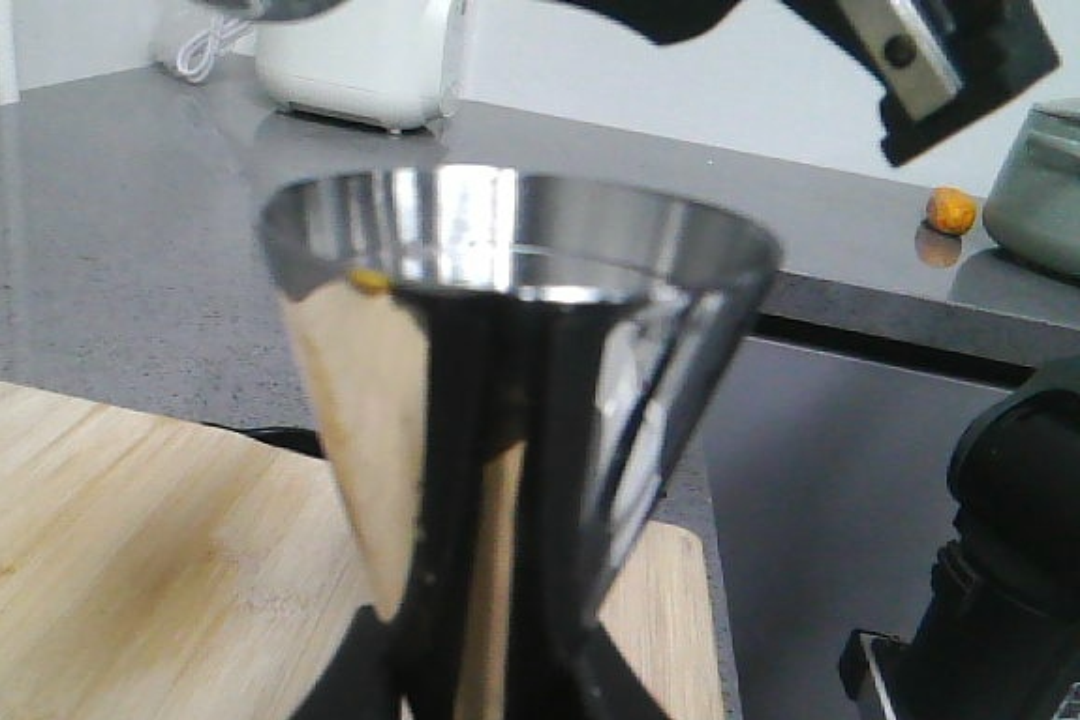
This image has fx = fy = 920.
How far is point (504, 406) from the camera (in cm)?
6.9
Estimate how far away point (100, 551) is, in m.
0.278
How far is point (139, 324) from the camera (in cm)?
47.1
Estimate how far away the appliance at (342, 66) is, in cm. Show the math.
Actual span: about 21.6 cm
Opposite edges: (256, 66), (459, 66)
Span in the image = 459 - 256 = 203 px
Depth = focal length * actual span / span in the image = 920 * 21.6 / 203 = 97.9 cm
